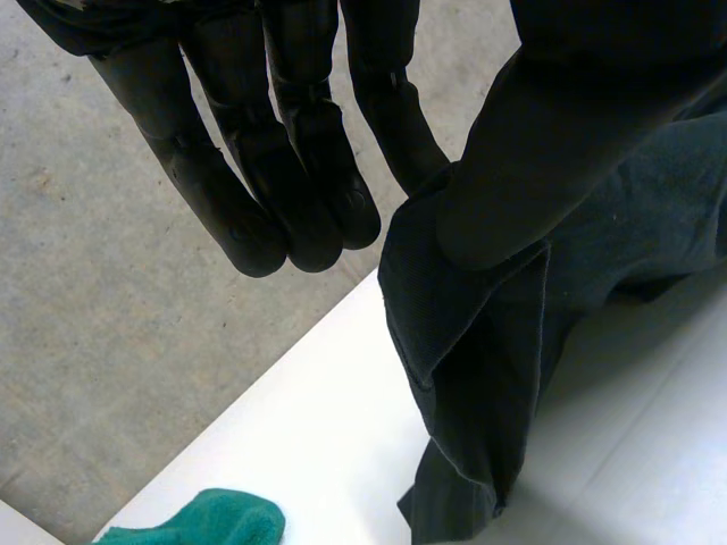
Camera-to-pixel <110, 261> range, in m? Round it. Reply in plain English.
The camera is separated from pixel <110, 261> by 0.64 m.
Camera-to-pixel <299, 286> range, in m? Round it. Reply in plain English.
The camera is separated from pixel <299, 286> by 0.75 m.
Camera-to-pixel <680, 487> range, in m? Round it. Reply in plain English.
The camera is separated from pixel <680, 487> by 0.21 m.
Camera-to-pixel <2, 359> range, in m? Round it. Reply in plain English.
The camera is separated from pixel <2, 359> by 0.61 m.
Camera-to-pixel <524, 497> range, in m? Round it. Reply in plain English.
The camera is separated from pixel <524, 497> by 0.25 m.
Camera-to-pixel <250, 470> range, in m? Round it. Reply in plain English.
The camera is separated from pixel <250, 470> by 0.52 m.
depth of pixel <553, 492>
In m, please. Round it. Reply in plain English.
The range from the camera to pixel <553, 492> is 0.24 m.
